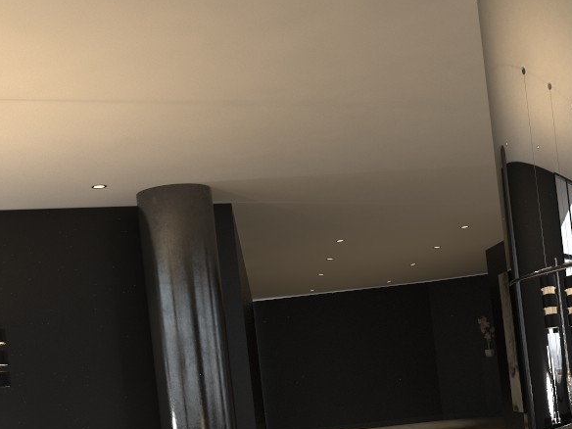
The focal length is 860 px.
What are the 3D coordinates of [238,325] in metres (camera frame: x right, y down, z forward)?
(-0.38, 0.88, 6.89)

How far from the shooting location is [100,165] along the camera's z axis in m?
5.45

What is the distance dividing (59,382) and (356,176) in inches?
106

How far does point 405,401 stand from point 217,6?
46.5ft

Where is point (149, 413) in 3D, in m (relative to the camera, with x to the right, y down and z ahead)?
(-1.05, 1.51, 6.45)

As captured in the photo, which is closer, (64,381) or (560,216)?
(560,216)

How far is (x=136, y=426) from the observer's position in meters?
6.39

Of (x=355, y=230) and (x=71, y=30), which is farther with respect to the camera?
(x=355, y=230)

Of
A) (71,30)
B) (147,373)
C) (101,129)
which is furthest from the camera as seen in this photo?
(147,373)

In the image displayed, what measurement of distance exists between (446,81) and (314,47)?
993mm

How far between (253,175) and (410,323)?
11264 millimetres

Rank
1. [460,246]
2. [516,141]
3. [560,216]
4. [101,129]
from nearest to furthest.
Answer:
[560,216], [516,141], [101,129], [460,246]

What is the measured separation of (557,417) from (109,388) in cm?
525

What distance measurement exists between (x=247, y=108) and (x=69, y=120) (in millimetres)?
920

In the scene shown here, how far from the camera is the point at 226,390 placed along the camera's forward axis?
19.9 feet

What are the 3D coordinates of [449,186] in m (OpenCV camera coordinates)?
(1.38, -0.22, 7.50)

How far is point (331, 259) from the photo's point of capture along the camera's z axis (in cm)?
1159

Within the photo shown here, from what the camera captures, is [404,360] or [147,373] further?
[404,360]

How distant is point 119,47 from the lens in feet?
12.1

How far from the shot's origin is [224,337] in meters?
6.19

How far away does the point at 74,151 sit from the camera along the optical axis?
5.08m

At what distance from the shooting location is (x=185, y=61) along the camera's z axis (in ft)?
12.8

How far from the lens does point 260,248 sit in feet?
32.3
